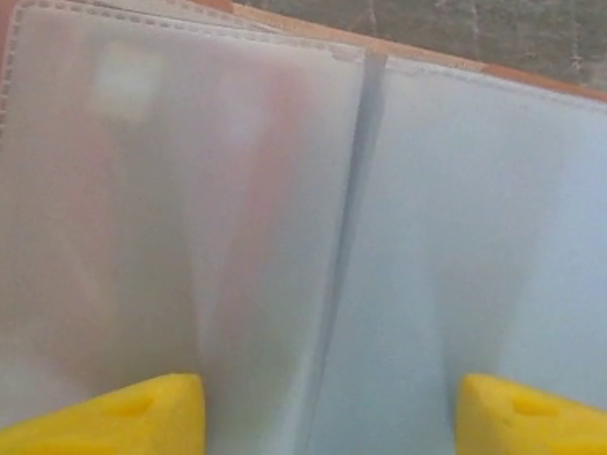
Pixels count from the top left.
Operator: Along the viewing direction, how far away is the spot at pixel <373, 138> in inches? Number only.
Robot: 4
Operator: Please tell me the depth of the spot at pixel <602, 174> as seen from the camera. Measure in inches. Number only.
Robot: 4
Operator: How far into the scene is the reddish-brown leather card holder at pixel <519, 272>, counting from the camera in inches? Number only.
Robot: 4
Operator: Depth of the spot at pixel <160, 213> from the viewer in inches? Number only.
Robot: 4
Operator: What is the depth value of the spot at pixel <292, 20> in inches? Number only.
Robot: 4
